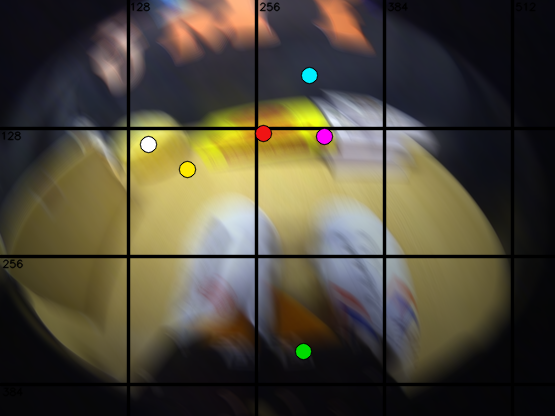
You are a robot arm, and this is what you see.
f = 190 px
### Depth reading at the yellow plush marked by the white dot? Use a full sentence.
From the lens, the yellow plush marked by the white dot is about 32.1cm away.

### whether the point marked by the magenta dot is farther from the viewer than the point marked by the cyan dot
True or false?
False

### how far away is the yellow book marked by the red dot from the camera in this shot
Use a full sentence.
Along the camera's viewing axis, the yellow book marked by the red dot is 31.6cm out.

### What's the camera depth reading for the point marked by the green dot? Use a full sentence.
The point marked by the green dot lies at roughly 5.9cm from the camera.

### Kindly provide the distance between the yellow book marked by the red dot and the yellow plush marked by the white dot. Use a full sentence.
A string stretched from the yellow book marked by the red dot to the yellow plush marked by the white dot would measure 25.2cm.

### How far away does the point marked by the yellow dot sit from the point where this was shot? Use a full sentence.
The point marked by the yellow dot is at a depth of 35.7cm.

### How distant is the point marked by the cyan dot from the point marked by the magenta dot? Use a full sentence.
The actual distance between the point marked by the magenta dot and the point marked by the cyan dot is close to 35.2cm.

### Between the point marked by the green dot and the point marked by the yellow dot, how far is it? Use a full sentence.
Between the point marked by the yellow dot and the point marked by the green dot, the distance is 39.5cm.

